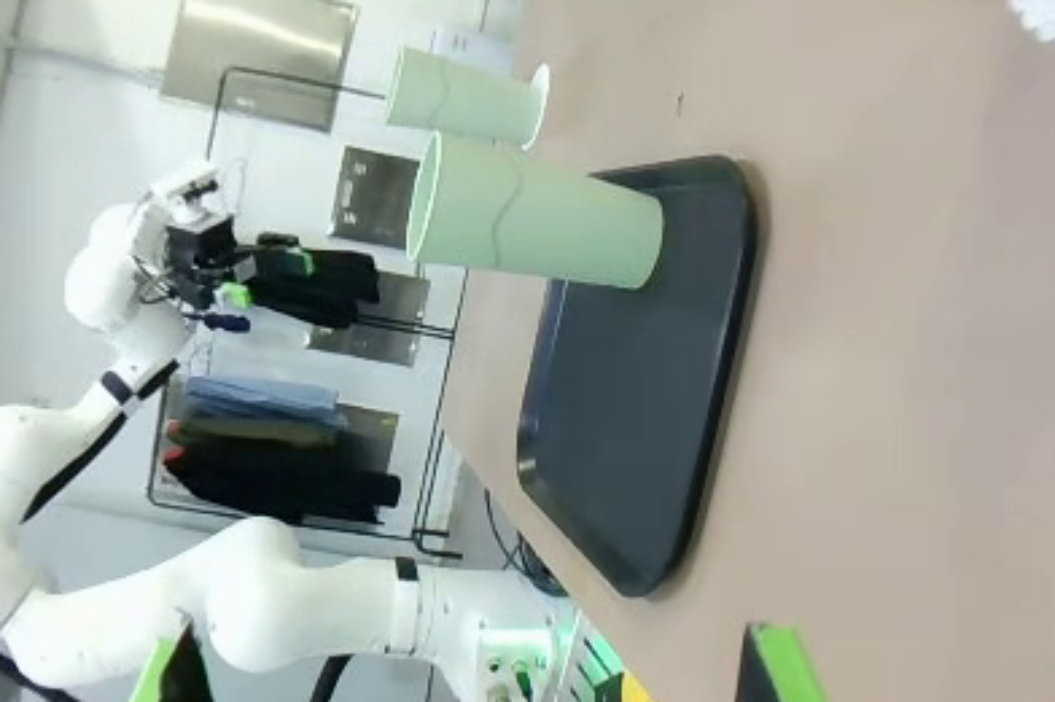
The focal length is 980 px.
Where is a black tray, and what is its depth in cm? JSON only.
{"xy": [631, 375], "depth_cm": 64.0}
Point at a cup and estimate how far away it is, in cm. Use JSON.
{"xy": [493, 208], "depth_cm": 59.6}
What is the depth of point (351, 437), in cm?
428.9
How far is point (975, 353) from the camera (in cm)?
32.7
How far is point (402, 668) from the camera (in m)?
4.55
